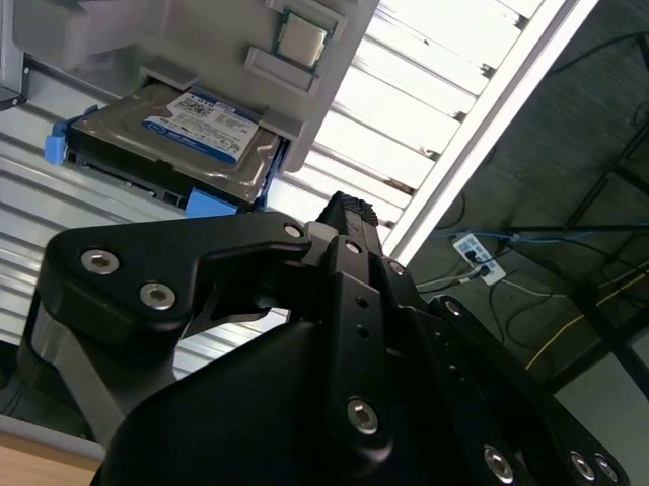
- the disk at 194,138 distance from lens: 24.8 centimeters
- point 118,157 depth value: 21.2 centimeters
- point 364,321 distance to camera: 8.7 centimeters
